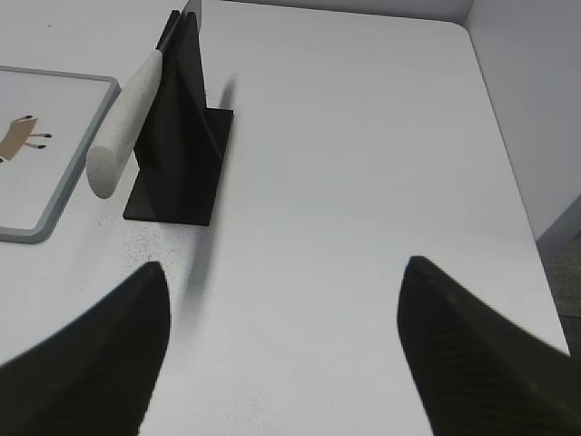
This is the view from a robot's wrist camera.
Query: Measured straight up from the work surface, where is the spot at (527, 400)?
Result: 10.9in
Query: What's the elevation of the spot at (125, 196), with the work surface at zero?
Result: 0.0in
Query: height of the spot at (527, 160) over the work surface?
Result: 0.9in
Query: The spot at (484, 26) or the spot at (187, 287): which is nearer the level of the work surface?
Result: the spot at (187, 287)
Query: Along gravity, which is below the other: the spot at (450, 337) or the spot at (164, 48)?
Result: the spot at (164, 48)
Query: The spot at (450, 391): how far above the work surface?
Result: 10.0in
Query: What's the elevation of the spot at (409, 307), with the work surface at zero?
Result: 9.6in
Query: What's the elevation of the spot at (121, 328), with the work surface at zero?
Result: 10.2in
